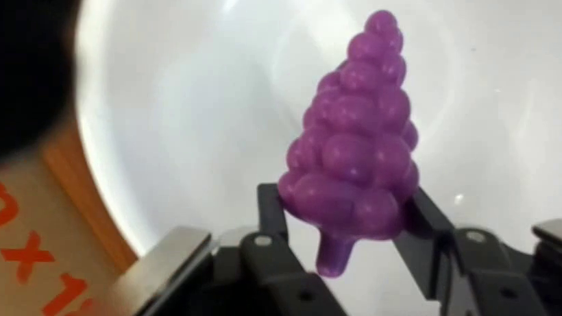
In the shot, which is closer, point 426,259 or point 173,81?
point 426,259

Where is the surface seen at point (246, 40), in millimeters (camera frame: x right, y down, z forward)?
(-16, -54, 232)

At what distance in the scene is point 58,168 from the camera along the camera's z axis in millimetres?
281

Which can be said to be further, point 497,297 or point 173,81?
point 173,81

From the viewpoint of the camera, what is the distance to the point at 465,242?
12.6 cm

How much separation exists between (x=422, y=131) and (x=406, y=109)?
0.08m

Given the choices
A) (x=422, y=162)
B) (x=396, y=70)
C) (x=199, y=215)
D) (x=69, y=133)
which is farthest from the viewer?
(x=69, y=133)

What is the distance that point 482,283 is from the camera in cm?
10.2

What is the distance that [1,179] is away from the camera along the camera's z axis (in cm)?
25.3

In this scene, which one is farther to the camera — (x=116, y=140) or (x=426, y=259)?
(x=116, y=140)

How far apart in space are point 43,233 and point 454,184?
0.20m

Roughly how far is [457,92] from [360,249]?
82 millimetres

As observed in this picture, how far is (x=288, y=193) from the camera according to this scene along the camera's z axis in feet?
0.52

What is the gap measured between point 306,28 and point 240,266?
0.469 feet

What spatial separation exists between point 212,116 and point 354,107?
0.282ft

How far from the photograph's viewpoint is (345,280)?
20.2 cm

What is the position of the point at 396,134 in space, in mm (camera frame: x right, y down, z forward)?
(36, -7, 161)

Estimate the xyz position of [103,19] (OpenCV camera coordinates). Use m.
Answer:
(-0.065, -0.050, 0.180)

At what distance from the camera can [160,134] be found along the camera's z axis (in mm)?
202

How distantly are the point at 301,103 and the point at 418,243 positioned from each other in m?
0.11

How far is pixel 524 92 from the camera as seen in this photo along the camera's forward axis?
204 mm

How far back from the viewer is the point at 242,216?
0.23 metres

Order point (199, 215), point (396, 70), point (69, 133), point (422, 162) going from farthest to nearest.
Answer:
point (69, 133) > point (422, 162) > point (199, 215) > point (396, 70)
